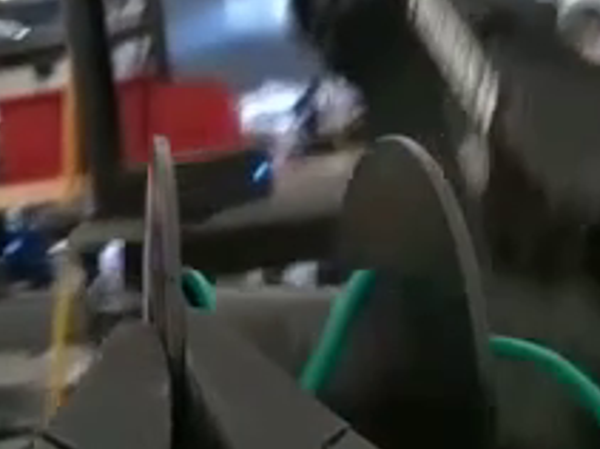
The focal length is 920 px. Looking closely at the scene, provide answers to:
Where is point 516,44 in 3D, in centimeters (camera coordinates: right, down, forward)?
(7.6, -6.6, 36.0)

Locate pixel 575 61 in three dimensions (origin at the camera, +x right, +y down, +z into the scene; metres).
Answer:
(0.095, -0.059, 0.356)

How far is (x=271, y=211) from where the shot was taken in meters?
0.841

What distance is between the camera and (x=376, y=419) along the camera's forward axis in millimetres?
134

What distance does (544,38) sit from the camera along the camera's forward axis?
36.6cm

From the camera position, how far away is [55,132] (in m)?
1.871

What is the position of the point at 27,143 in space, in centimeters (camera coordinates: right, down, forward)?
(-58.0, -17.3, 189.5)

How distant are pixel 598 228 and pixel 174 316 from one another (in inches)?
7.48

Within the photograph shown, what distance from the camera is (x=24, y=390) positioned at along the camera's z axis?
2483 millimetres

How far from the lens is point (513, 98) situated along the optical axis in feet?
1.086

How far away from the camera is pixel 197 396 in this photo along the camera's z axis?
0.083 meters

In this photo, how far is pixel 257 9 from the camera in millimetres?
927

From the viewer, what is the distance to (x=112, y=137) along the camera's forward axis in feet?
2.983
